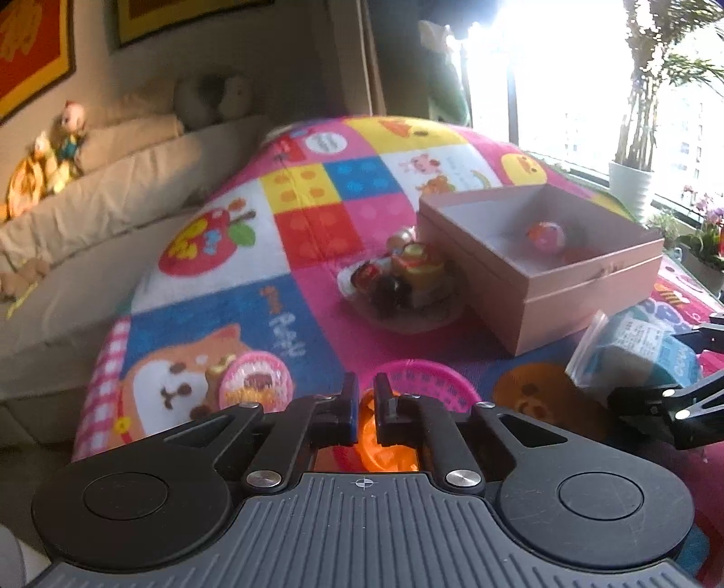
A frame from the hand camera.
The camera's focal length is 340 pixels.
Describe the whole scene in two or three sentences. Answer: A dark gripper reaches over a surface covered with a bright, cartoon-printed cloth, on which there are an open pink box and several small colourful items. On the right, another black gripper is at a clear packet with a blue and white label. A sofa with toys on it stands to the left, and there are potted plants by a bright window.
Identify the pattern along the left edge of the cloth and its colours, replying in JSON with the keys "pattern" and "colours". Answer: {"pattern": "checked", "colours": ["pink", "white"]}
How far into the scene is the point at (576, 144), counting from the camera? Answer: 1967 millimeters
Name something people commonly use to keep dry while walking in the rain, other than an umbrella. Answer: A raincoat.
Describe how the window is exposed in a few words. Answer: Overexposed, mostly washed out to white.
